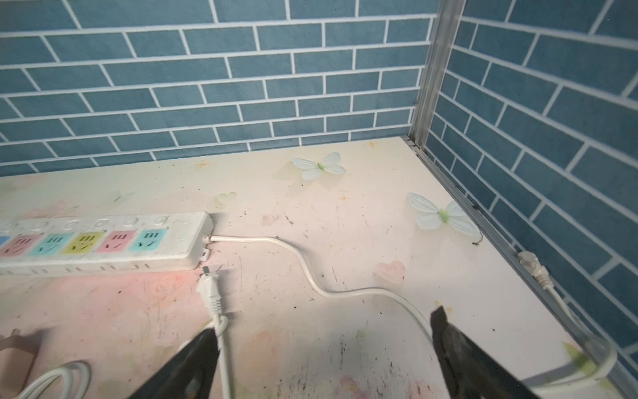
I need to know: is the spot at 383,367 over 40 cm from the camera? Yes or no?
no
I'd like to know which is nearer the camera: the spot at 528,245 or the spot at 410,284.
It's the spot at 410,284.
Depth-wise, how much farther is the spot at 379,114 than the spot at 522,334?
Looks like 31.1 cm.
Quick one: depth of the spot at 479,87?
Somewhere near 40.2 cm.
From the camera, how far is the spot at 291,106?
Its depth is about 49.9 cm.
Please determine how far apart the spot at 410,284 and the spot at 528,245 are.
roughly 22.1 cm
